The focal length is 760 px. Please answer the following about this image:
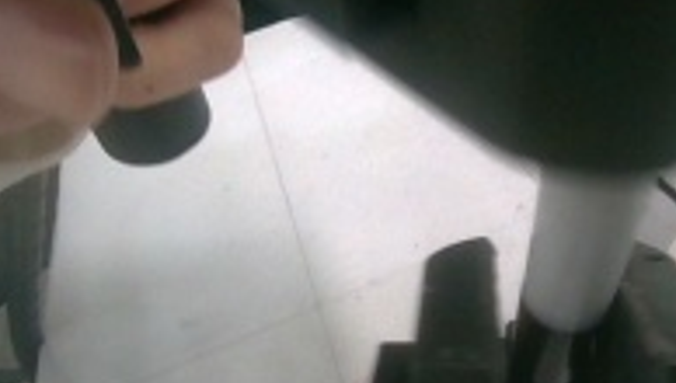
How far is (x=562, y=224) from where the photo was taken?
0.074m

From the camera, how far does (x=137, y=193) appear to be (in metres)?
0.376

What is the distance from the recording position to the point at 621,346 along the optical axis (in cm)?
8.1

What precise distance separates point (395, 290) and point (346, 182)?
2.94 inches

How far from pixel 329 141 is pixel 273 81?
8.0cm

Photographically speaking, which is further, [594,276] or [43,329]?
[43,329]

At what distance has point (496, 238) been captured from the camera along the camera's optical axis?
27.0 centimetres

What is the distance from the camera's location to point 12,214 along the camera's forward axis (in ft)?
1.221

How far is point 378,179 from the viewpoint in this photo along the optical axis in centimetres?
32.2

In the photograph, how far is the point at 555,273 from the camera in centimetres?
7.9

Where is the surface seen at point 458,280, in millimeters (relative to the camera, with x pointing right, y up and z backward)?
(16, -12, -99)

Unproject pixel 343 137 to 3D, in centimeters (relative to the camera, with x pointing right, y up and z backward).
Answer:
(0.4, 2.4, -35.8)

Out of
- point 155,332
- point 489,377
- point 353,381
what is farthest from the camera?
point 155,332

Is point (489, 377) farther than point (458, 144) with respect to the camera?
No

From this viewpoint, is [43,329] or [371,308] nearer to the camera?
[371,308]

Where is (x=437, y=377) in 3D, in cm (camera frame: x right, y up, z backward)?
(1.0, -1.9, -7.7)

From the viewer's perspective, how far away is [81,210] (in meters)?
0.379

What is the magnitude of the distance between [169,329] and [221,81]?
189 millimetres

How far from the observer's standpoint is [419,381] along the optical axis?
7.8cm

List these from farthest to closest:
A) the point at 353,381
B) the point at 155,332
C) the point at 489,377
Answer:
the point at 155,332, the point at 353,381, the point at 489,377

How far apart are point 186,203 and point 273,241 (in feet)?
0.203

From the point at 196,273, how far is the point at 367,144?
9.3 cm

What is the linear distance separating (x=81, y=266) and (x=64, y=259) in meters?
0.013
